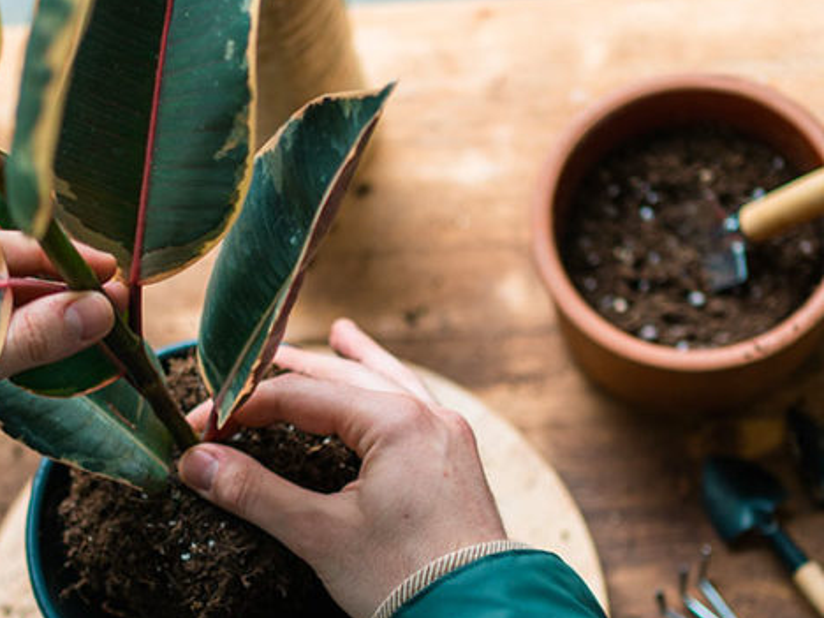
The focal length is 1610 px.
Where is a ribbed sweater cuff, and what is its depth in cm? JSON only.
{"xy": [432, 576], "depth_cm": 69.3}
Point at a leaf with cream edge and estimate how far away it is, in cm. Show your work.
Position in the image: (279, 240)
Edges: (212, 430), (342, 95)
Span in the image = √((342 − 212)² + (430 − 95)²) = 359 px
Actual span ≈ 14.3 cm
Distance = focal length × actual span ÷ span in the image = 1610 × 14.3 ÷ 359 = 64.1 cm
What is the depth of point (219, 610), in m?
0.72
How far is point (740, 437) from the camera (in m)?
0.95
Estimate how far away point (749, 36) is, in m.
1.03
